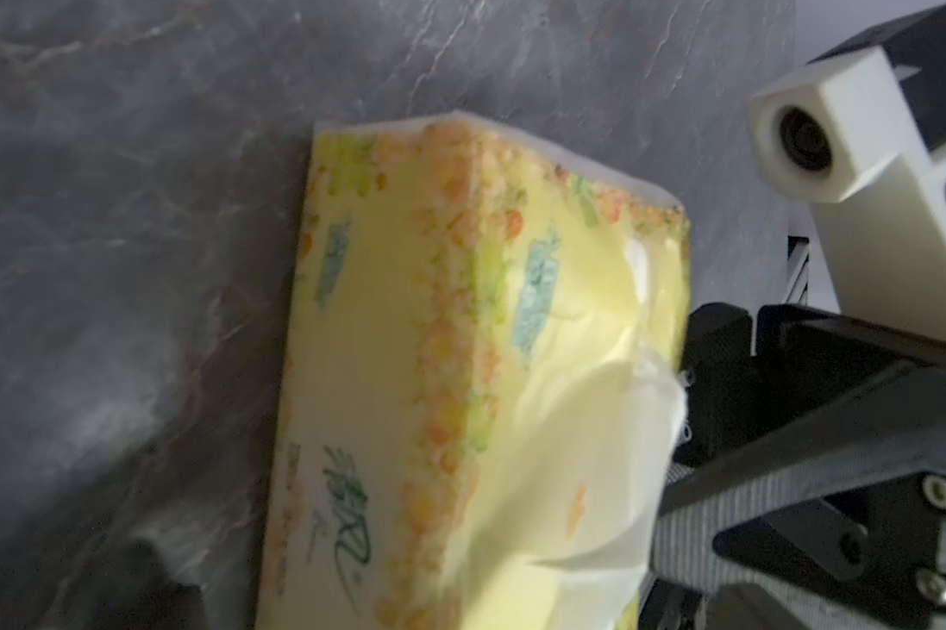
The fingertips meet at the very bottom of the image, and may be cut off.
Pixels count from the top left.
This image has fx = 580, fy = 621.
How far is the pale yellow-green tissue pack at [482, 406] from the end effector fingertips? In cm, please.
around 3.6 cm

